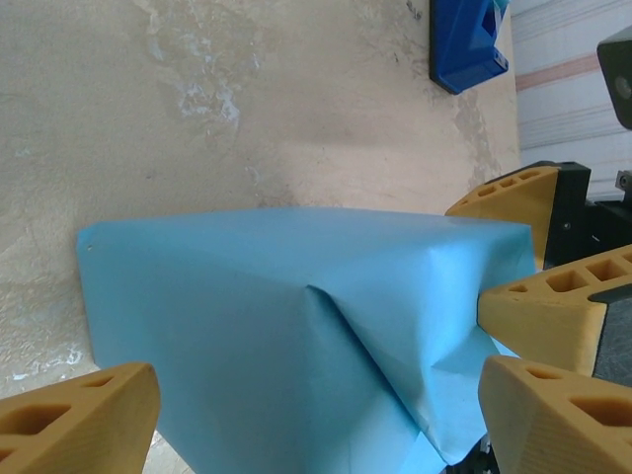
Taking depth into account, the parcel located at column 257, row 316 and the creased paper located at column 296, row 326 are 1.4cm apart.
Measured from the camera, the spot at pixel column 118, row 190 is 19.7cm away.
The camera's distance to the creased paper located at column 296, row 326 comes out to 8.6cm.
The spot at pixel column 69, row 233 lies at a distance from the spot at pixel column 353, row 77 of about 25.5cm.
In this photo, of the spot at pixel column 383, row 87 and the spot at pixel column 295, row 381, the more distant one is the spot at pixel column 383, row 87.
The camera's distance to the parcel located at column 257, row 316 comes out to 9.6cm.
